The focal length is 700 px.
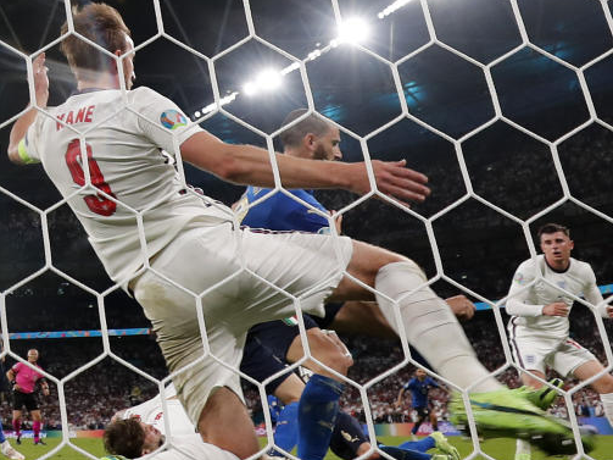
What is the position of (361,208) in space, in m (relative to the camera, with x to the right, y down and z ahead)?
(1.20, -0.47, 15.26)

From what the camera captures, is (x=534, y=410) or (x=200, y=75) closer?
(x=534, y=410)

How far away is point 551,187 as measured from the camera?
13210 millimetres

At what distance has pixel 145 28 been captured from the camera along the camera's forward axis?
1210 centimetres

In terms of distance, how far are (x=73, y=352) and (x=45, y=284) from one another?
1909mm

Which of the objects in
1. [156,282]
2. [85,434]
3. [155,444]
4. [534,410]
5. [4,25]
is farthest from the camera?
[85,434]

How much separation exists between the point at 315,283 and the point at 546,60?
44.1 ft

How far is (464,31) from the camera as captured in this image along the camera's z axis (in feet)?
44.2

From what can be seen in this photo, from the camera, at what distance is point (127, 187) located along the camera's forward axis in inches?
77.1

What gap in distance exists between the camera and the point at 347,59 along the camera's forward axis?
13843 millimetres

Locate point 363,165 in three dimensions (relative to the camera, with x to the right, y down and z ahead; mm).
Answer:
(131, -145, 1590)

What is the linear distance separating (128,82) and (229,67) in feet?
36.7

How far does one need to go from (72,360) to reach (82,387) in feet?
5.99

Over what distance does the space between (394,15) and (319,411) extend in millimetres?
11108

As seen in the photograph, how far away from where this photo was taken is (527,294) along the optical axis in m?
4.15

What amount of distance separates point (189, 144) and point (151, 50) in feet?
38.6

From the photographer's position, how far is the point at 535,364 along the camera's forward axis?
4.27 m

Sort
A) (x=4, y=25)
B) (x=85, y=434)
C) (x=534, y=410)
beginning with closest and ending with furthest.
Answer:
(x=534, y=410) → (x=4, y=25) → (x=85, y=434)

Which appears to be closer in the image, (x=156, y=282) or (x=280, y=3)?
(x=156, y=282)

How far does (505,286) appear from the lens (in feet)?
47.1

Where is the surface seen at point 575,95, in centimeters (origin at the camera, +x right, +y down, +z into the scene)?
(557, -279, 1417)

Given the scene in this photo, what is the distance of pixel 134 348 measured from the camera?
17425 mm

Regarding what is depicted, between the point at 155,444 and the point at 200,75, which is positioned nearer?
the point at 155,444
